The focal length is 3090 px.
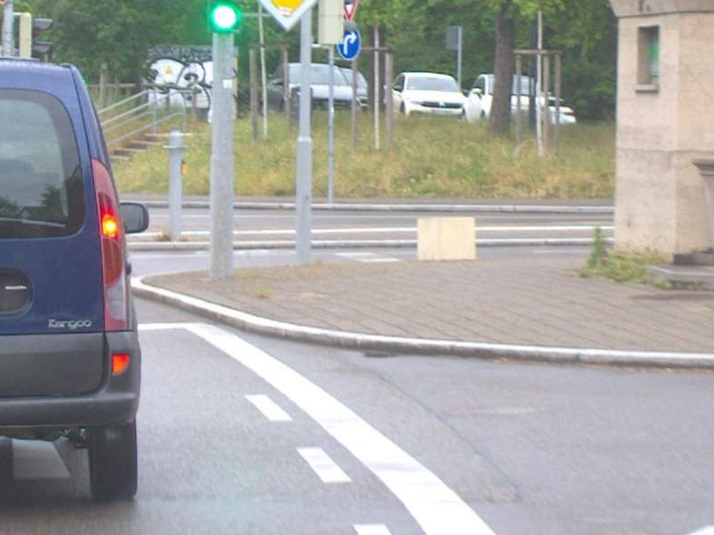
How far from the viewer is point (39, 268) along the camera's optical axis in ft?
37.8

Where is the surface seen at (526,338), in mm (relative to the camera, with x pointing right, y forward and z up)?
(1140, 20891, -475)

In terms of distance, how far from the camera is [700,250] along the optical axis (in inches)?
1006

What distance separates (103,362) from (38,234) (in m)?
0.54

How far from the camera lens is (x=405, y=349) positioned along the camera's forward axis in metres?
21.0

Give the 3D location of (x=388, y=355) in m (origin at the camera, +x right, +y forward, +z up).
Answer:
(0.21, 20.89, -0.59)

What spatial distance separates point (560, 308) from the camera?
2330 centimetres

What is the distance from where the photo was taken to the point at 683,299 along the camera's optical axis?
23392 mm

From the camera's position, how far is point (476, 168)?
53.2 m

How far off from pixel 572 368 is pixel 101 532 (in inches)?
327

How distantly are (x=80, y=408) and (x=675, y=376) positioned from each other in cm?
815

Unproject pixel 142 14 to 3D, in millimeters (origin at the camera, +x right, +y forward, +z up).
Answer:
(-4611, 66325, 5403)

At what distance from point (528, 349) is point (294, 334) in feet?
8.53

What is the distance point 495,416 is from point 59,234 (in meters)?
5.33

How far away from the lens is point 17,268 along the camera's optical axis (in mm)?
11497

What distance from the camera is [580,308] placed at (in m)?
23.2

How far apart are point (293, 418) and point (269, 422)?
0.51 feet

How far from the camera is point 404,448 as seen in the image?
584 inches
